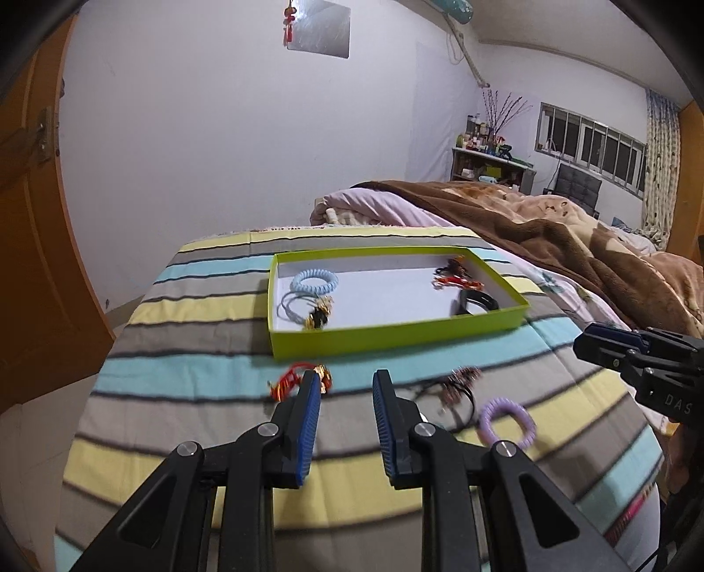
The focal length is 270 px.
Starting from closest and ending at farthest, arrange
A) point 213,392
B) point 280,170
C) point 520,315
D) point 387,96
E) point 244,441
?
point 244,441 → point 213,392 → point 520,315 → point 280,170 → point 387,96

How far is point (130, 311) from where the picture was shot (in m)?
1.00

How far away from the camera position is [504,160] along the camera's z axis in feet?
5.97

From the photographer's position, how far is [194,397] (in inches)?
7.40

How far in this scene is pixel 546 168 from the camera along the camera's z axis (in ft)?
5.87

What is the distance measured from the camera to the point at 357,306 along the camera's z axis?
298mm

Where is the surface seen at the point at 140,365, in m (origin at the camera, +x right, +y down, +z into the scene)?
(-0.206, 0.057, 0.203)

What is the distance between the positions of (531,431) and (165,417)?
297 mm

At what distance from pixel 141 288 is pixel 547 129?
3358 mm

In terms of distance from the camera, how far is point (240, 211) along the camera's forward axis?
3.974ft

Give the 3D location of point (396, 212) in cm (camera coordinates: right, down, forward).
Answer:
(12.4, -24.8, 66.9)

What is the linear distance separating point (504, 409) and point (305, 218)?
1473 mm

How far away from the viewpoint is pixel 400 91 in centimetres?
138.3

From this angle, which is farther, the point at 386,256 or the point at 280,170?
the point at 280,170

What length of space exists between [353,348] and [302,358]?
4.6cm

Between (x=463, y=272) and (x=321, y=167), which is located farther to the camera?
(x=321, y=167)

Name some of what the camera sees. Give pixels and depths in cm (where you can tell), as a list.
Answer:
- lilac coil hair tie (506,420)
- green tray (396,337): 23.7 cm
- pale blue coil hair tie (315,282)

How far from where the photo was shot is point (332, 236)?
18.02 inches
